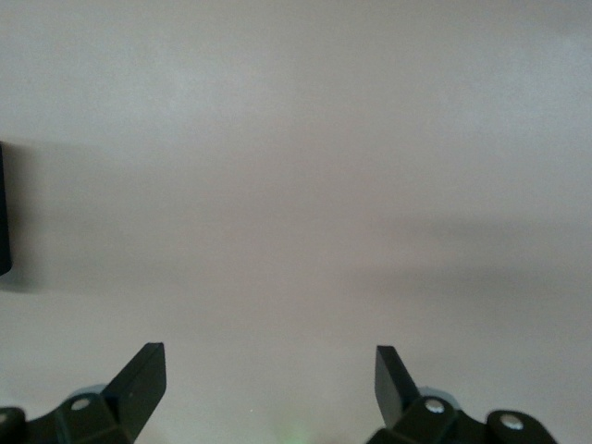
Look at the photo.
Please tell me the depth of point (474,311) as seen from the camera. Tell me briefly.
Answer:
The depth of point (474,311) is 56.5 cm.
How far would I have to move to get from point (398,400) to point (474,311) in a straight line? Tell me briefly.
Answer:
The direct distance between point (398,400) and point (474,311) works out to 52.0 cm.
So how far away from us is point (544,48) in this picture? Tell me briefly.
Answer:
The depth of point (544,48) is 47.5 cm.
